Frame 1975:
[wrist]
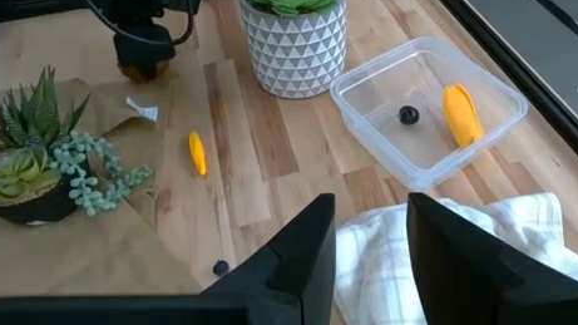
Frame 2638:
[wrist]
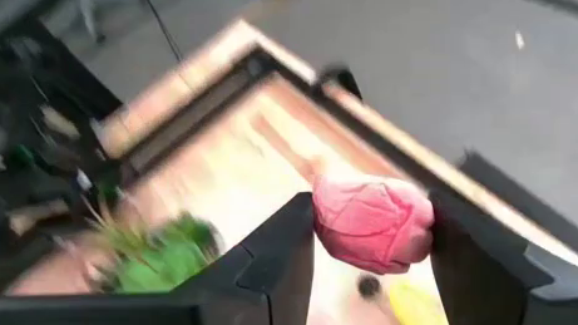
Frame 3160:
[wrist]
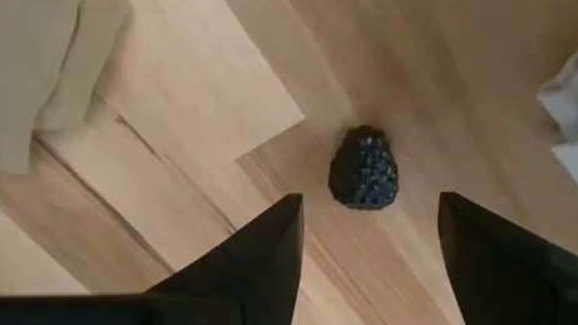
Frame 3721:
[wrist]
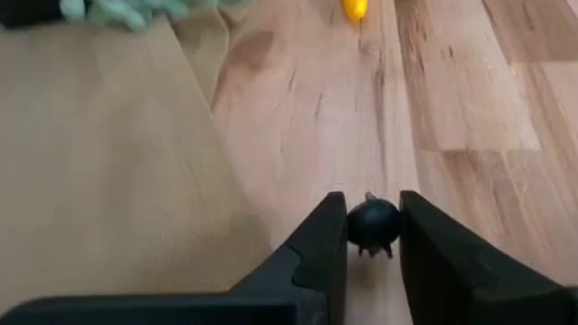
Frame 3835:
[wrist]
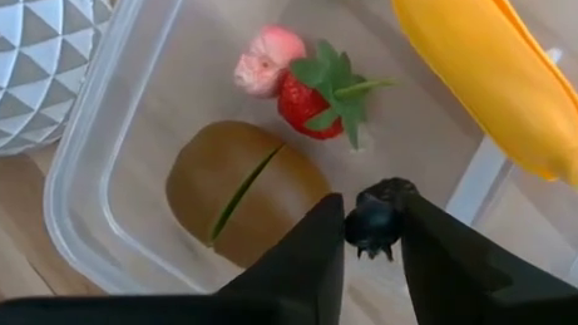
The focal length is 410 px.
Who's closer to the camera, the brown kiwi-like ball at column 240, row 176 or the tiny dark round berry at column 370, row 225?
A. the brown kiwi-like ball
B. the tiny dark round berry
B. the tiny dark round berry
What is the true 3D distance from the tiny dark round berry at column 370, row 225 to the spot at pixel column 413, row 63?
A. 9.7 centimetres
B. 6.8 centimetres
A. 9.7 centimetres
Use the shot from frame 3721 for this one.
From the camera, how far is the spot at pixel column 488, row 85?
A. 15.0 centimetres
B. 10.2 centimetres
A. 15.0 centimetres
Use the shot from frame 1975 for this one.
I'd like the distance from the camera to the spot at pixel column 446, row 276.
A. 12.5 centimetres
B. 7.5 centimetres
B. 7.5 centimetres
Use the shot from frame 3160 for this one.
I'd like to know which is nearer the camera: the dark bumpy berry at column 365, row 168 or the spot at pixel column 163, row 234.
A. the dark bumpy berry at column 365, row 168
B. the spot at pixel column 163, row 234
A. the dark bumpy berry at column 365, row 168
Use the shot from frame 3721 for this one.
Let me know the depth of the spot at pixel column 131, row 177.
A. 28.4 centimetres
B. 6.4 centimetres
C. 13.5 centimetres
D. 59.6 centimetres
C. 13.5 centimetres
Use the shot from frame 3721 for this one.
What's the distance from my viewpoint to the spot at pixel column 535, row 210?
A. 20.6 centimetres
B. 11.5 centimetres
B. 11.5 centimetres
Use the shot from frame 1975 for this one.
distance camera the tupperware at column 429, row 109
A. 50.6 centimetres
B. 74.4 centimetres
A. 50.6 centimetres
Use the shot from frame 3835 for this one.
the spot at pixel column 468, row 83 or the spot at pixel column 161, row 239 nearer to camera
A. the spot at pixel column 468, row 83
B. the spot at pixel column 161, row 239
A. the spot at pixel column 468, row 83
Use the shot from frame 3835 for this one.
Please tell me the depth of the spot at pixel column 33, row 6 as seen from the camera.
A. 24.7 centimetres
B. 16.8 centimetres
B. 16.8 centimetres
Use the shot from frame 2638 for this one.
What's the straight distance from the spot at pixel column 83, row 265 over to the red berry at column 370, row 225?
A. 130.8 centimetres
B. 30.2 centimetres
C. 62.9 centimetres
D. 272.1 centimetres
C. 62.9 centimetres
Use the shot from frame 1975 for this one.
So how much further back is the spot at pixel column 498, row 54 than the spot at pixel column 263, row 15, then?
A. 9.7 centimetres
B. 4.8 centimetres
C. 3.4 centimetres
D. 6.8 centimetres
A. 9.7 centimetres
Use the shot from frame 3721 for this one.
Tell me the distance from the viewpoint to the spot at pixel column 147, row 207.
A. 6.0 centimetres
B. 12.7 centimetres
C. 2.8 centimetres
B. 12.7 centimetres
